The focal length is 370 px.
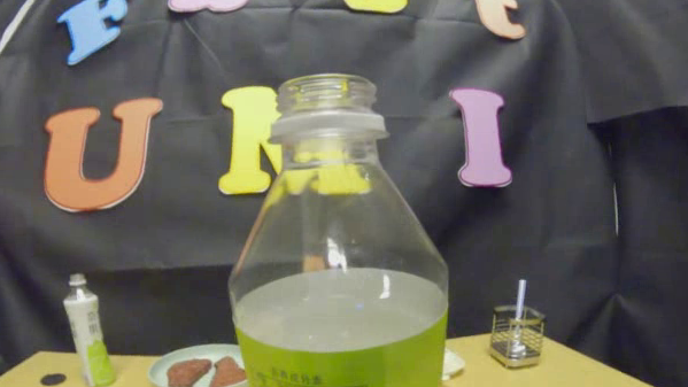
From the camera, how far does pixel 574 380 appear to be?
0.42m

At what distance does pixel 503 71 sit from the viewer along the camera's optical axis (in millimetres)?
899

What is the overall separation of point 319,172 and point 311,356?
0.06m

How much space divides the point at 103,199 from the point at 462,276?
32.12 inches

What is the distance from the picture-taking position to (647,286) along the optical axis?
734 mm

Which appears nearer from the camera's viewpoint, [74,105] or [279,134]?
[279,134]

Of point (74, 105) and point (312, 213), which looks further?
point (74, 105)

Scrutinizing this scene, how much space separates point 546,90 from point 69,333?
141.3cm

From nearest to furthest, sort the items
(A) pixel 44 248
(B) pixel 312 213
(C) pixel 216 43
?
(B) pixel 312 213 → (A) pixel 44 248 → (C) pixel 216 43

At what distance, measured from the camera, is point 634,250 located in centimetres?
80.1

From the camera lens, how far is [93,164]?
0.69m

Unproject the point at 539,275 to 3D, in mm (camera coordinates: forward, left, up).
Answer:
(827, -498, -213)

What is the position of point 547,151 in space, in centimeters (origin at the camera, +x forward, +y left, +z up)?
(89.2, -53.8, 16.2)

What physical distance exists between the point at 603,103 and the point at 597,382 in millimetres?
927

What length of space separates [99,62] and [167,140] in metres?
0.37

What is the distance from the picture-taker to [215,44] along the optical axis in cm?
78.9

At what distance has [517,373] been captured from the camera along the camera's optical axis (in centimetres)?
47.9

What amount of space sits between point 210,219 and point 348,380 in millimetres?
690

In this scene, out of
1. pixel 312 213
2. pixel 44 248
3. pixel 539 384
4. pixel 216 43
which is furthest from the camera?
pixel 216 43

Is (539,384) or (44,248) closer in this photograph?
(539,384)

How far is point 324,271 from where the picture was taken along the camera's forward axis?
89mm

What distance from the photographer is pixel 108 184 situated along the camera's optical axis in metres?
0.68

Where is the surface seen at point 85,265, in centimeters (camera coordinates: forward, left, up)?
(63.1, 55.0, -13.5)
